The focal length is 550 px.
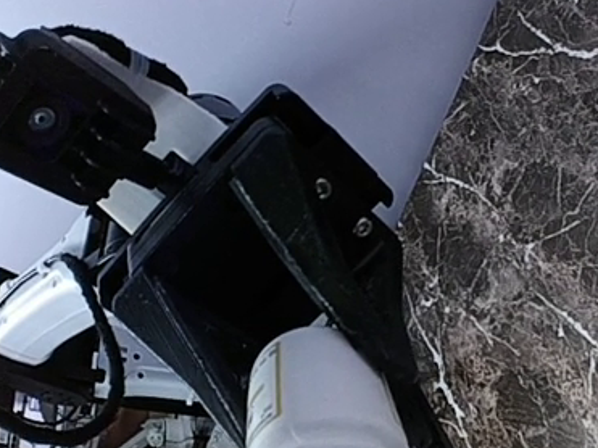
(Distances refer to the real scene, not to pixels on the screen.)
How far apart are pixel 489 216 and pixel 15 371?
471mm

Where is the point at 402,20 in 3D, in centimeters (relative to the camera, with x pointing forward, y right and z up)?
(62.2, 12.1, 24.4)

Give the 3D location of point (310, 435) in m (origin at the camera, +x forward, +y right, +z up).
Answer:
(0.097, 0.002, -0.039)

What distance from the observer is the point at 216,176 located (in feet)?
0.55

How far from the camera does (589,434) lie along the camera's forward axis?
36.5 cm

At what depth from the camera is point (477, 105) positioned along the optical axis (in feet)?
1.94

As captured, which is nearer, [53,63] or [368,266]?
[53,63]

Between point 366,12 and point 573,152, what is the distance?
298 millimetres

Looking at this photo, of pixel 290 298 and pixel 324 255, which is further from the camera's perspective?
pixel 290 298

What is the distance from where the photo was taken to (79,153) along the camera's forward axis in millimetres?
142

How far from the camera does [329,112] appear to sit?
664 mm

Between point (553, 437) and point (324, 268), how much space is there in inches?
14.53

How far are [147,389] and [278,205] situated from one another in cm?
39.9

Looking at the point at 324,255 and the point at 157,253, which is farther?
the point at 157,253

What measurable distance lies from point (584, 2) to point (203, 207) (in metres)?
0.46

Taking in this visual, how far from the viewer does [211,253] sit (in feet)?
0.58

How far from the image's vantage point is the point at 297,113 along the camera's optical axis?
179 millimetres

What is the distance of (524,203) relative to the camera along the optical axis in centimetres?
49.2

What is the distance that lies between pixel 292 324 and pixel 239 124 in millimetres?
73

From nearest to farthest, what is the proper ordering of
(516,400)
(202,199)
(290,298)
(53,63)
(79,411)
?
(53,63) → (202,199) → (290,298) → (516,400) → (79,411)

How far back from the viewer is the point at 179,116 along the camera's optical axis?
0.597ft

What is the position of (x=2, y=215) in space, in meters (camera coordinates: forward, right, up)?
(0.637, -0.379, 0.010)

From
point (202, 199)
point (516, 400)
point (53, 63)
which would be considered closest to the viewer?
point (53, 63)
